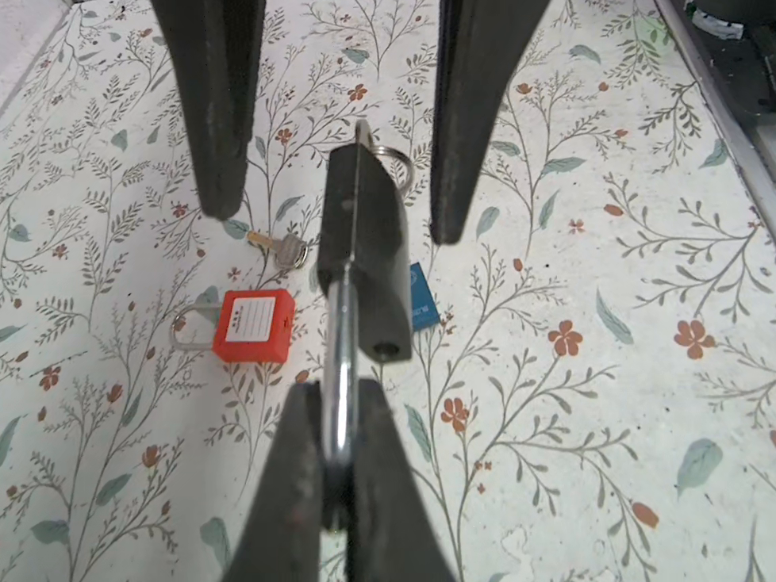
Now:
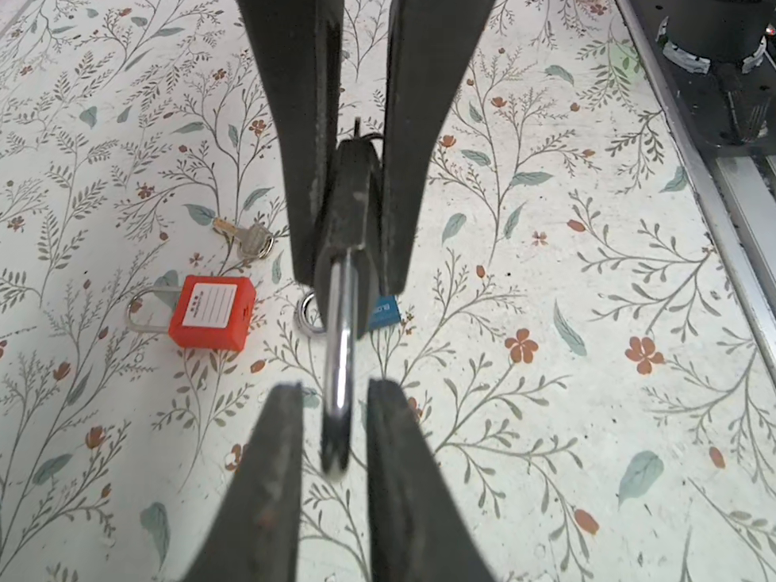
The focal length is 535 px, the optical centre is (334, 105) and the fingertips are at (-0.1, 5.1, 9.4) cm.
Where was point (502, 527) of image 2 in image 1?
[559, 525]
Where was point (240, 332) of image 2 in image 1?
[282, 343]
